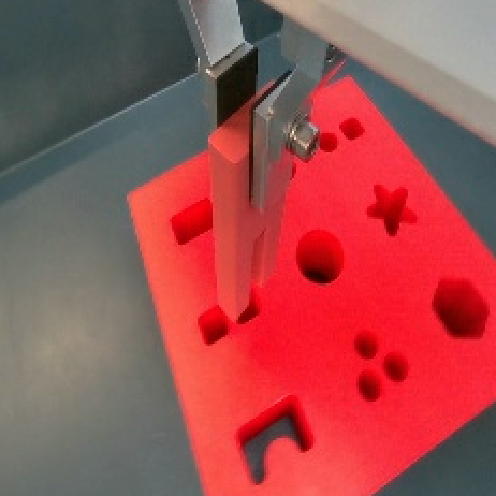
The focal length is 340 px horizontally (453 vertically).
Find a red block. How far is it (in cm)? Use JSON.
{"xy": [383, 325], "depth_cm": 22.3}
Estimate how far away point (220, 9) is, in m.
0.117
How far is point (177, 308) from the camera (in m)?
0.243
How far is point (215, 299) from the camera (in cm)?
24.2
